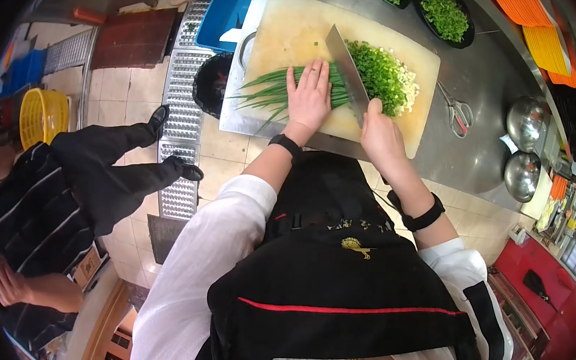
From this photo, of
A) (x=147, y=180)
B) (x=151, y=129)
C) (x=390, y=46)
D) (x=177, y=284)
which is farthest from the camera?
(x=151, y=129)

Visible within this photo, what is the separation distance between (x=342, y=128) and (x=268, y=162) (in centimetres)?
20.0

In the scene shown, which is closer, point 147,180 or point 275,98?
point 275,98

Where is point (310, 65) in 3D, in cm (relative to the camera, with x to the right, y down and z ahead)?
(4.2, -22.6, 37.7)

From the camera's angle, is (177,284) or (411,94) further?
(411,94)

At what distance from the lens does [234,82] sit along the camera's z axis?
1.353 feet

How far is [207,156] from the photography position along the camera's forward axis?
4.120 feet

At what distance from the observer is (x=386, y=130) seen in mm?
300

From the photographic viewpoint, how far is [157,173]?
37.26 inches

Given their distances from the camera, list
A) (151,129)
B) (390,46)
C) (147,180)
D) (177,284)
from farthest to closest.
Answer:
(151,129)
(147,180)
(390,46)
(177,284)

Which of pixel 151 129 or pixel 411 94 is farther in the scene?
pixel 151 129

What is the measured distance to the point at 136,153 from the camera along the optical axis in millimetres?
1177

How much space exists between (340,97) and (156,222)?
1.520 m

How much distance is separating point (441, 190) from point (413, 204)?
4.891ft

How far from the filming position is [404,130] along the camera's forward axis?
45.3 centimetres

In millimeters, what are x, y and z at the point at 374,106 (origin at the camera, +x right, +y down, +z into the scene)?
(139, -121, 313)

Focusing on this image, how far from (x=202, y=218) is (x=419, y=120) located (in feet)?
1.685

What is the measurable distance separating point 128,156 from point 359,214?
1505 millimetres

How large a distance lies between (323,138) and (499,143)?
0.686m

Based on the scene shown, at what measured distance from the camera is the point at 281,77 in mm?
399

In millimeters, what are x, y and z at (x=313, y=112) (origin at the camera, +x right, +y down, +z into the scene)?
(47, -129, 394)

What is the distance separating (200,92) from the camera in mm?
830

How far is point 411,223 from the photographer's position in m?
0.305
